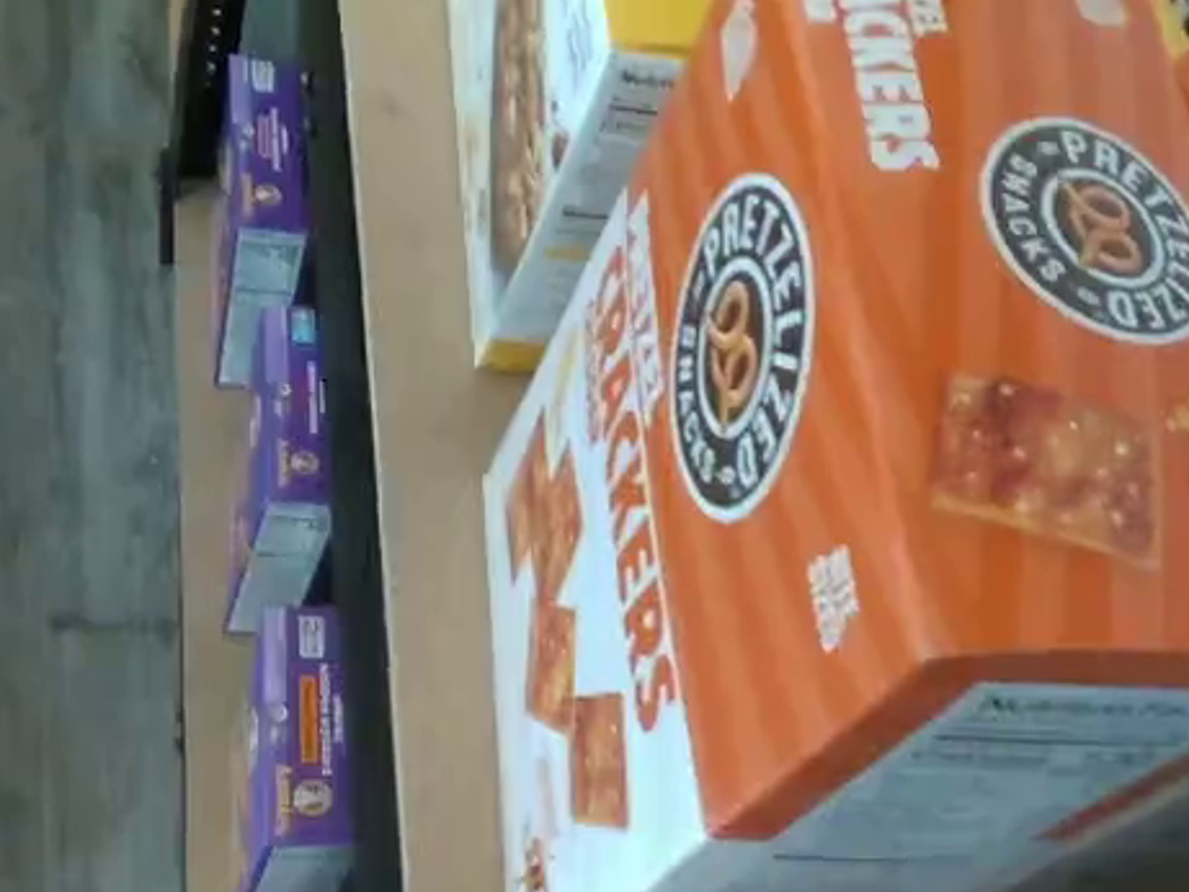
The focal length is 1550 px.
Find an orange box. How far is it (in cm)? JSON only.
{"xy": [953, 534], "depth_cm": 20.3}
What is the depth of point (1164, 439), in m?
0.220
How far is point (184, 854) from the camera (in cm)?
103.4
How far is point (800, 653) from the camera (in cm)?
22.7
